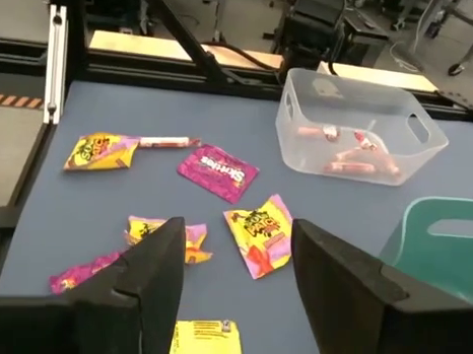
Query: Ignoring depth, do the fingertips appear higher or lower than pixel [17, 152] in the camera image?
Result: lower
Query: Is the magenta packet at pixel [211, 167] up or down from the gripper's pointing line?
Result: down
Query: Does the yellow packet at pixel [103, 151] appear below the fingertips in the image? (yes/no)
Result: no
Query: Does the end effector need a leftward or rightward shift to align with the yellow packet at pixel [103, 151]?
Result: left
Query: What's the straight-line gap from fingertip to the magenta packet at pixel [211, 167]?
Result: 29.7 cm
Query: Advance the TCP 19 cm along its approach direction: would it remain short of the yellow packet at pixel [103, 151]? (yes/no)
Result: yes
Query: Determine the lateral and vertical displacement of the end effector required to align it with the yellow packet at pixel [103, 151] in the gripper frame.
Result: 13.4 cm left / 5.4 cm down
